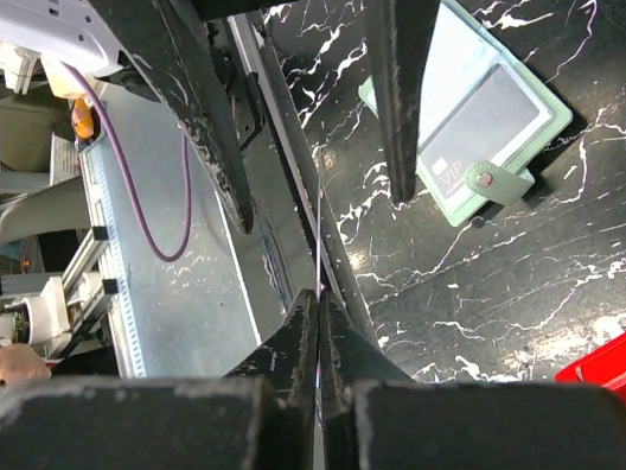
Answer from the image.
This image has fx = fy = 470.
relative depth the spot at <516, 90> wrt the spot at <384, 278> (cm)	-10
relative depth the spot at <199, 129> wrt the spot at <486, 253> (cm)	-20
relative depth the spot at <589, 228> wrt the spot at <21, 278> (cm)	-177
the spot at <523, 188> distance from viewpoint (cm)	29
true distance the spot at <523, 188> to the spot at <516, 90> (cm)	6
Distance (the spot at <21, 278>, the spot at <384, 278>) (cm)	213
